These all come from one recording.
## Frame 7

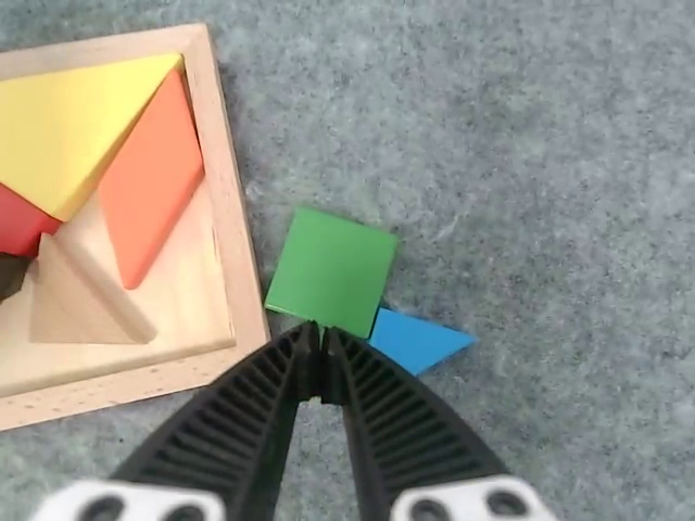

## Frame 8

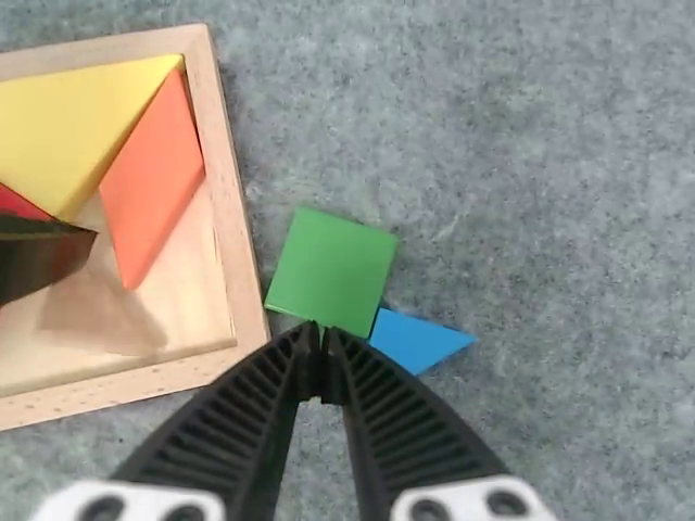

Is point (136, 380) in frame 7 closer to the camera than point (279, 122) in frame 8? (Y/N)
Y
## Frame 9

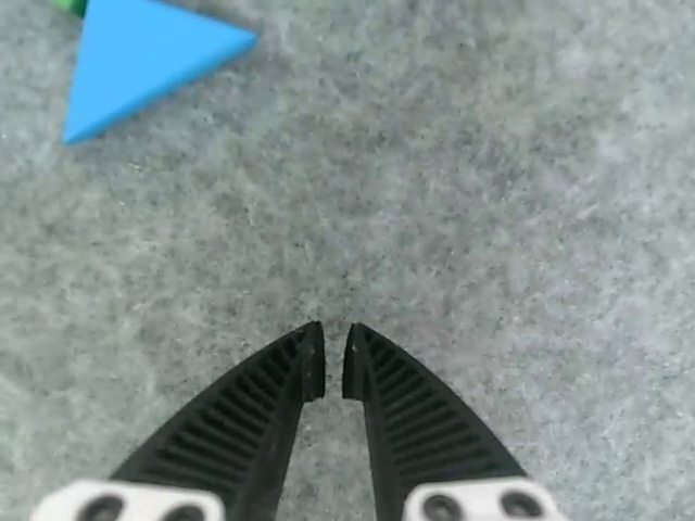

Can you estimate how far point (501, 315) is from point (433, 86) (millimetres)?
61
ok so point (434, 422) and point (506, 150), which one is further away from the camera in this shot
point (506, 150)
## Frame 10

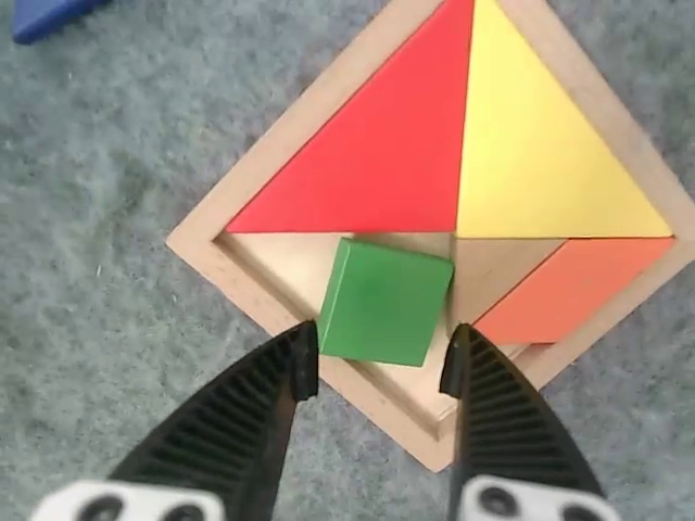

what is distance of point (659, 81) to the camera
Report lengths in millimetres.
149
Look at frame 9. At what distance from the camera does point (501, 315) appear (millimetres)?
128
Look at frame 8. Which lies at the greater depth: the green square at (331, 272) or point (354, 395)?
green square at (331, 272)
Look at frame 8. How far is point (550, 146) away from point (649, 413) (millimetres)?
101
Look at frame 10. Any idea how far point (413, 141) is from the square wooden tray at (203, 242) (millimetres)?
68
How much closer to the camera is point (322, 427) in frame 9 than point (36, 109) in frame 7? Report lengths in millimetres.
35
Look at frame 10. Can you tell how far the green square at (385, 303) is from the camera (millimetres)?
152
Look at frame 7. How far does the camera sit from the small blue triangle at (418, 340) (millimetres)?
160
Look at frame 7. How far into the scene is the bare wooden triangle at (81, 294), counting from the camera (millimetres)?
161
